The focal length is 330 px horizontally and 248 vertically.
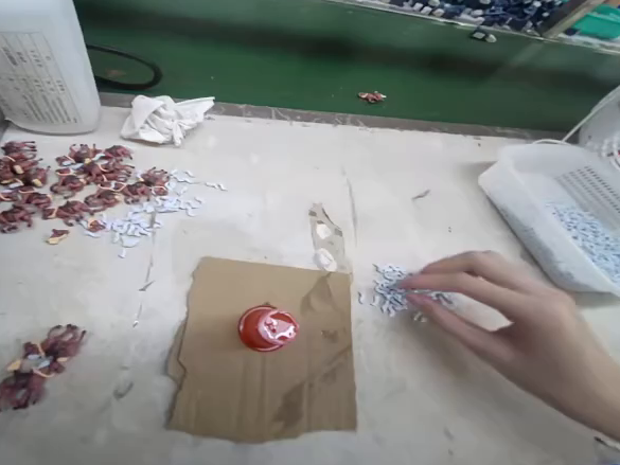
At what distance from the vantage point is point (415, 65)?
682 mm

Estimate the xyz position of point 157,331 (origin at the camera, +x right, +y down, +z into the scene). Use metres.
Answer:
(-0.106, 0.090, 0.225)

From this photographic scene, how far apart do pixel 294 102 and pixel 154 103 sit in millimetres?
369

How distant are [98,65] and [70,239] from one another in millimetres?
259

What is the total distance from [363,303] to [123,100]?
33.4 cm

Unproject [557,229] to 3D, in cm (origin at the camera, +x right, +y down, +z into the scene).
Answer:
(22.5, -0.8, 36.0)

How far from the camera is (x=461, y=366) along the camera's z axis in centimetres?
30.5

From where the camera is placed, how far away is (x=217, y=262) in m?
0.26

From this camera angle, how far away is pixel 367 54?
2.004 feet

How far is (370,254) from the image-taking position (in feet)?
1.06

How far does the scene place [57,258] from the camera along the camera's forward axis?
0.701 feet

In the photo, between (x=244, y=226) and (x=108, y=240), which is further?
(x=244, y=226)

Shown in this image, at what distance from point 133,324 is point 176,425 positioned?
0.260 ft

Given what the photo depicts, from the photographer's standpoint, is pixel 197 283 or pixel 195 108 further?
pixel 195 108

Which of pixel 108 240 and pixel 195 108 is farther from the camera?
pixel 195 108

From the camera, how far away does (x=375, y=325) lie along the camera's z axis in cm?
29.3

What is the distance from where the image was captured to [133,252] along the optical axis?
236mm

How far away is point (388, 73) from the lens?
646 mm

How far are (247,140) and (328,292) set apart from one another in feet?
0.68

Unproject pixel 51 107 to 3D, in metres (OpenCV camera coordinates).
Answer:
(-0.197, -0.124, 0.206)

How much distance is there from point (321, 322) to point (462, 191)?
0.26 meters
